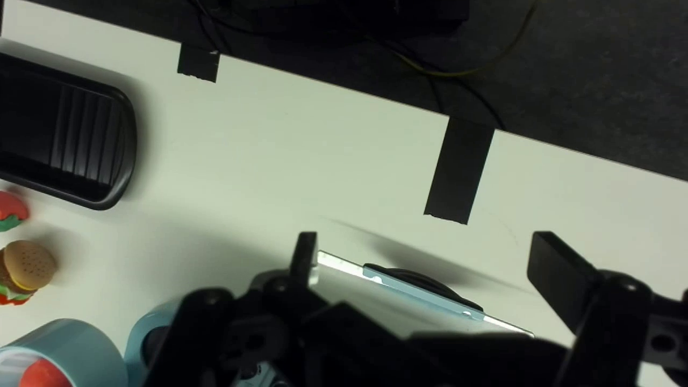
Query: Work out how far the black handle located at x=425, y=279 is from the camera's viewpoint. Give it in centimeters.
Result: I'd say 46.0 centimeters.
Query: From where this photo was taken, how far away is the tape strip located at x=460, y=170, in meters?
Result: It's about 0.437 meters away.
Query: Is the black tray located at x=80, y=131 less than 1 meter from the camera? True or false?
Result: True
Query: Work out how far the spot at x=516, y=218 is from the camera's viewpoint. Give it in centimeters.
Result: Estimated at 43.8 centimeters.
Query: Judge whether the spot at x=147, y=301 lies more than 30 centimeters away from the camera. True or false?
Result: True
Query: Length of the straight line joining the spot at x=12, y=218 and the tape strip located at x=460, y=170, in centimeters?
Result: Estimated: 57.6 centimeters.
